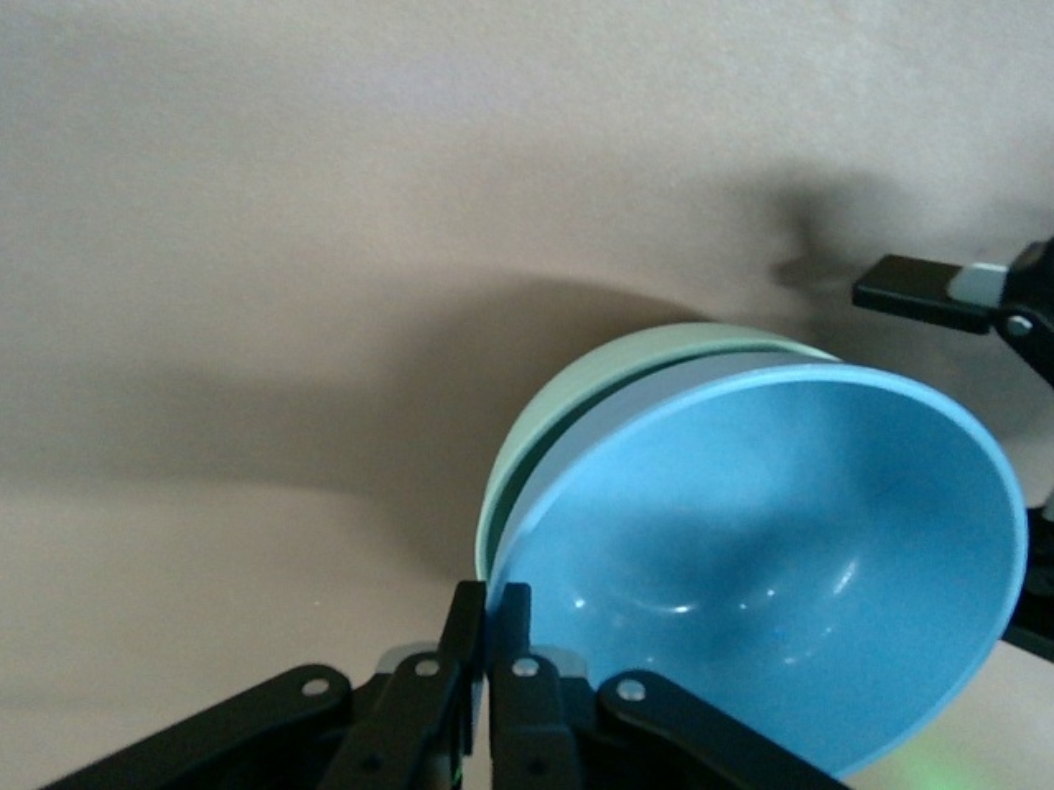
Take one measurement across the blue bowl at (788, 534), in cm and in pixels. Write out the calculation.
Real span ≈ 12.2 cm
Edge pixels: (547, 454), (1003, 626)
Span in the image = √((1003 − 547)² + (626 − 454)²) = 487 px
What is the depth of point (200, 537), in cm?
23.3
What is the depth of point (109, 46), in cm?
15.9
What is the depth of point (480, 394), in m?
0.219
